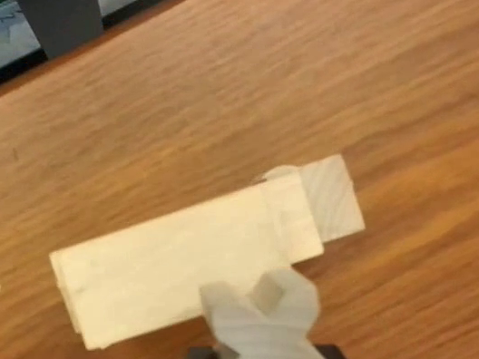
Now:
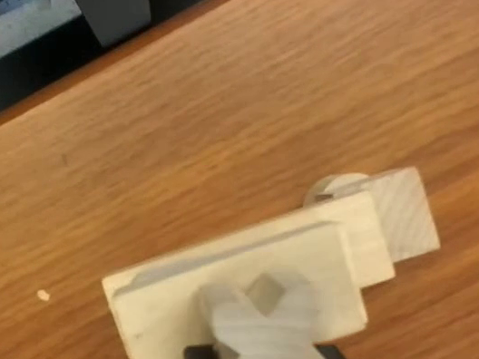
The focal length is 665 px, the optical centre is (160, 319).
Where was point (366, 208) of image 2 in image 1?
[296, 189]
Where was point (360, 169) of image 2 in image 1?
[293, 163]
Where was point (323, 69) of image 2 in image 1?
[258, 73]
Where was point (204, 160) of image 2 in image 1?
[149, 156]
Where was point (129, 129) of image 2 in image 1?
[77, 126]
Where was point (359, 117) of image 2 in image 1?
[292, 118]
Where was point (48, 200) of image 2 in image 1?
out of view
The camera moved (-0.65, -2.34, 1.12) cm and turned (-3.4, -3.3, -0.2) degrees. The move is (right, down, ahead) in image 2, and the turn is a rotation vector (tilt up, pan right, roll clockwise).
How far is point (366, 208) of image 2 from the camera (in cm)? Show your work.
Same point in image 1: (296, 189)
Lens distortion: small
Corrected for the turn = (296, 189) rotated by (3.4, 3.3, 0.2) degrees = (339, 146)
Shift in y = 146 - 208 = -62 px
Pixels from centre = 146 - 319 = -173 px
Depth = (focal length * move down - pixels from centre * move ahead) / shift = (665 * (-2.34) - (-173) * 1.12) / (-62) = (-1556.1 - (-193.76)) / (-62) = -1362.34 / (-62) = 22.0 cm
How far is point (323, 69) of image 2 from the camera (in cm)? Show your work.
Same point in image 1: (258, 73)
Lens distortion: small
Corrected for the turn = (258, 73) rotated by (3.4, 3.3, 0.2) degrees = (301, 25)
Shift in y = 25 - 69 = -44 px
Pixels from centre = 25 - 319 = -294 px
Depth = (focal length * move down - pixels from centre * move ahead) / shift = (665 * (-2.34) - (-294) * 1.12) / (-44) = (-1556.1 - (-329.28)) / (-44) = -1226.82 / (-44) = 27.9 cm
